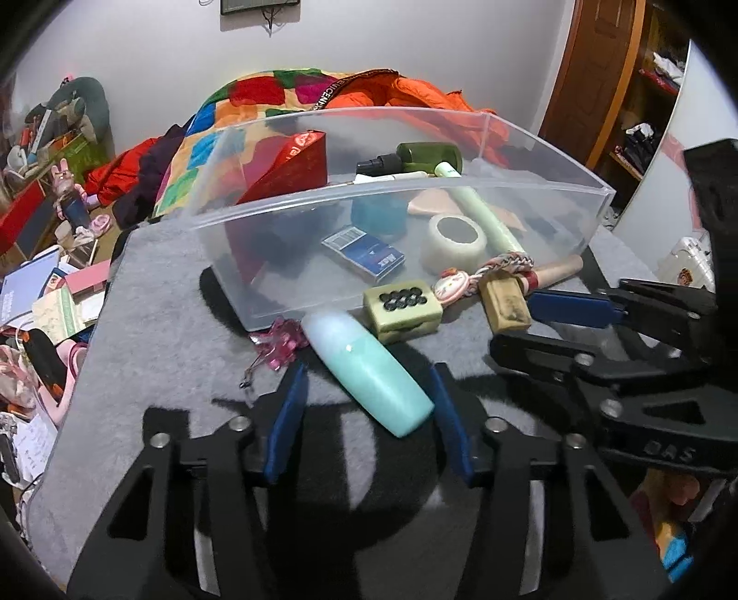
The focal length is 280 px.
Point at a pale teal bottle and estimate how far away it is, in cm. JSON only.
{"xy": [370, 374], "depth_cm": 11.1}
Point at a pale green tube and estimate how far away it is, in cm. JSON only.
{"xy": [501, 238], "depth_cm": 14.0}
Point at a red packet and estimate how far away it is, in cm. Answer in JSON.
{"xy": [298, 169], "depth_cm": 17.3}
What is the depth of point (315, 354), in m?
0.132
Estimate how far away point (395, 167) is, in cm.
22.1
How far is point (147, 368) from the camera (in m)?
0.117
